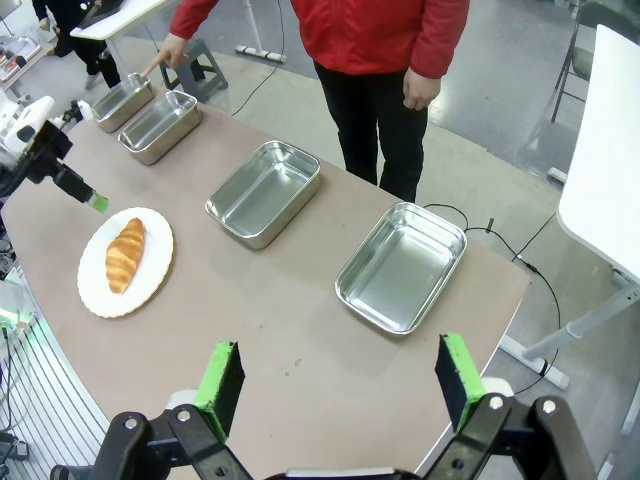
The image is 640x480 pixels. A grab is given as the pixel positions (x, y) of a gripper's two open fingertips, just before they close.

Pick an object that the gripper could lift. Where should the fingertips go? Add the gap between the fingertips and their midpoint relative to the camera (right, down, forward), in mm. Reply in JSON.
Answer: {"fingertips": [[431, 280], [453, 290]], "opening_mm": 35, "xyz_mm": [179, 56, 509]}

